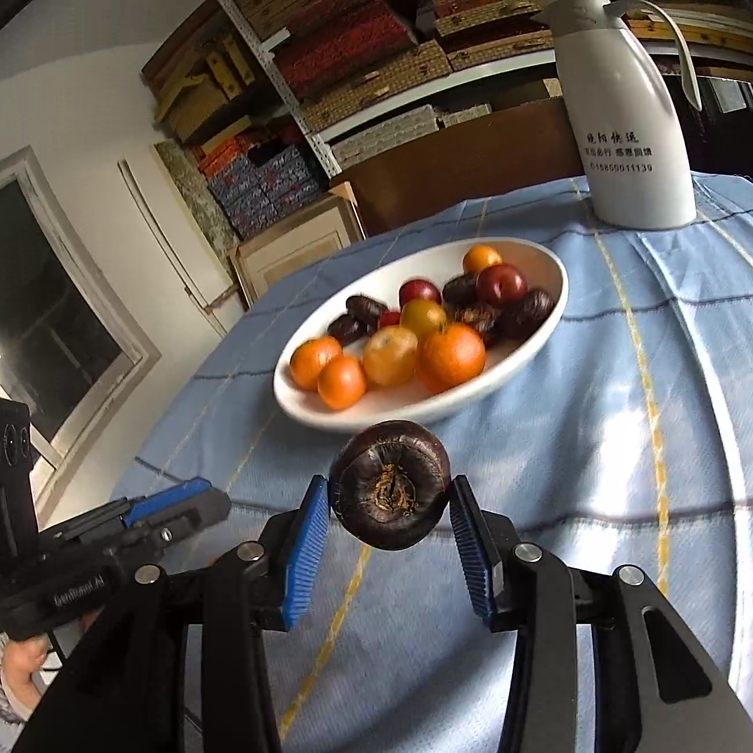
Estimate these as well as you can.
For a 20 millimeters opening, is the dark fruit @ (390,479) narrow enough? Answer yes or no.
no
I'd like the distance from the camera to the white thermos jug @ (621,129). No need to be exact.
225 millimeters
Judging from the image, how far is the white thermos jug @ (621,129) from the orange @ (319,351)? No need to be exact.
375 millimeters
